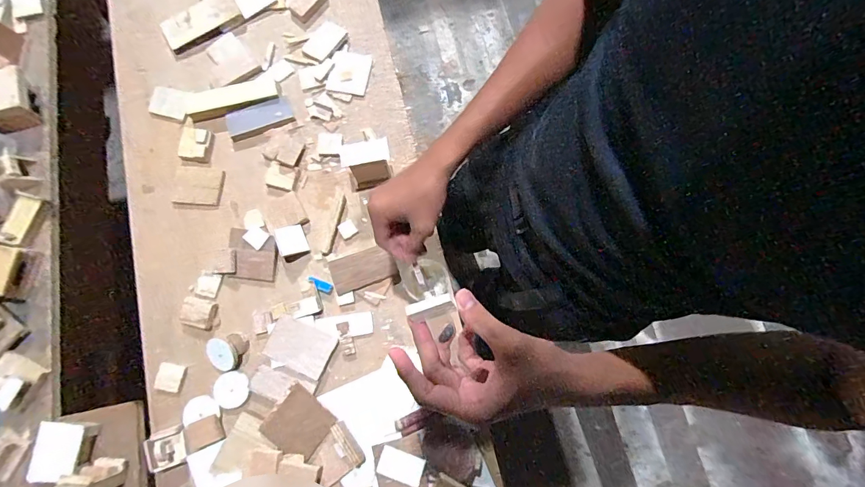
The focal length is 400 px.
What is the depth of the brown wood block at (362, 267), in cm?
69.6
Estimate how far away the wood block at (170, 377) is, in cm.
66.6
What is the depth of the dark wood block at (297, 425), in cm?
62.9
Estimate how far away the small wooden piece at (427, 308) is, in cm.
33.5
